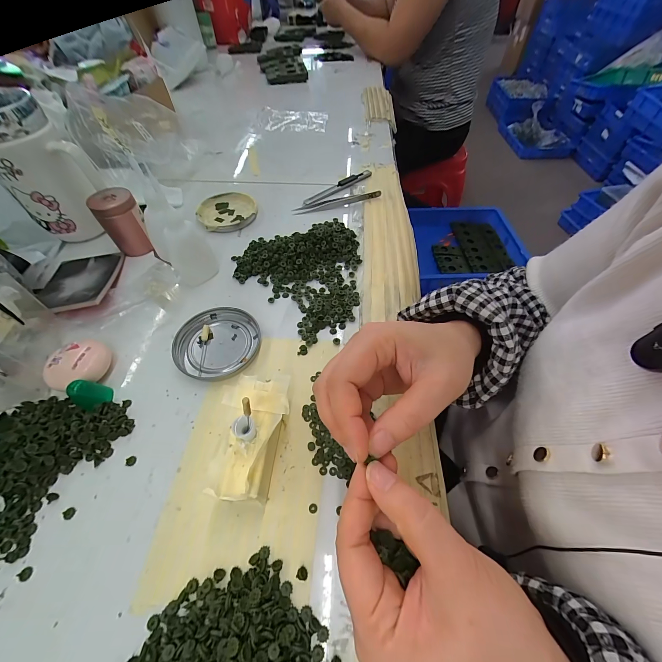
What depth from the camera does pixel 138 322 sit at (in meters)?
0.29

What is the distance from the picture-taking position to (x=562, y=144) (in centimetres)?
207.5

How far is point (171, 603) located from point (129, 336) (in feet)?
0.72

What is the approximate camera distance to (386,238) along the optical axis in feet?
1.21

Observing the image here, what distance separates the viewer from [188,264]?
0.30 meters

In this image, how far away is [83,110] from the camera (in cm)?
37.3

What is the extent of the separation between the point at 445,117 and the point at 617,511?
1.22m

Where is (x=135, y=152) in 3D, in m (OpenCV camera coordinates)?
(-0.273, -0.250, 0.405)

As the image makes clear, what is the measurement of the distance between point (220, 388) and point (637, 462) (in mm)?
280

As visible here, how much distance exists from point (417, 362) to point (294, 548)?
14.7 cm

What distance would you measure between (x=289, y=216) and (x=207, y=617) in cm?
40.8

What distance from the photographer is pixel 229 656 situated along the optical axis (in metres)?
0.15

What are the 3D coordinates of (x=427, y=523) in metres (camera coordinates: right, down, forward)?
(0.045, 0.088, 0.133)

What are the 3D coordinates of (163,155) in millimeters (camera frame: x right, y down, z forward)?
(-248, -261, 431)

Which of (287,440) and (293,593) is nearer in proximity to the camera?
(293,593)

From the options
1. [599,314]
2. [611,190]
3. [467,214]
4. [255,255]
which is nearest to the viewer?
[599,314]

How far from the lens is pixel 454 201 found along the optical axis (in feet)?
4.43

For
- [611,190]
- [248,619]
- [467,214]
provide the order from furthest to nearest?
[611,190], [467,214], [248,619]

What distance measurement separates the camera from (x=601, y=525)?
15.9cm

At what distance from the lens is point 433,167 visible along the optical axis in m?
1.18

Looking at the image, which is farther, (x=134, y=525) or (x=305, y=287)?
(x=305, y=287)

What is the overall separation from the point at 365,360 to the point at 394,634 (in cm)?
12.0

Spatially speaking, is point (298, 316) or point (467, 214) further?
point (467, 214)
